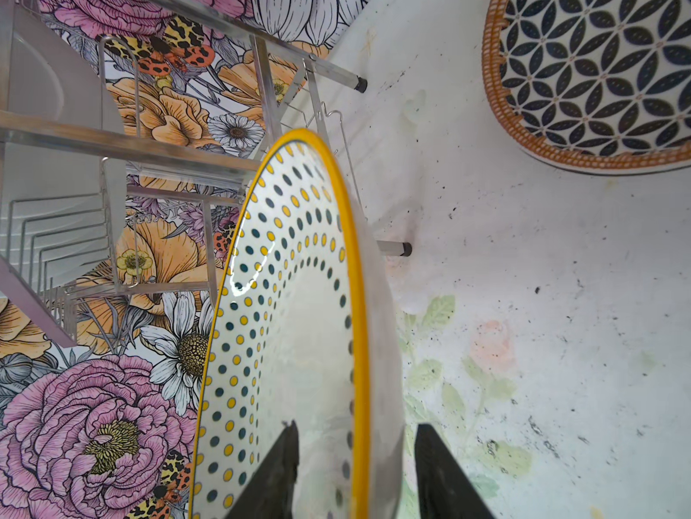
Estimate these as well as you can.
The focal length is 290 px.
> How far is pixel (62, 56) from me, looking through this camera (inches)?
Around 10.0 inches.
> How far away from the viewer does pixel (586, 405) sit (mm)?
Roughly 205 millimetres.
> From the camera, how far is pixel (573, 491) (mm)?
Maybe 209 millimetres.
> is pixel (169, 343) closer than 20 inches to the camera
no
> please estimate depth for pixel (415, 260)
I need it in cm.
Its depth is about 33.7 centimetres.
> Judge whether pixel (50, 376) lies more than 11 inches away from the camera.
yes
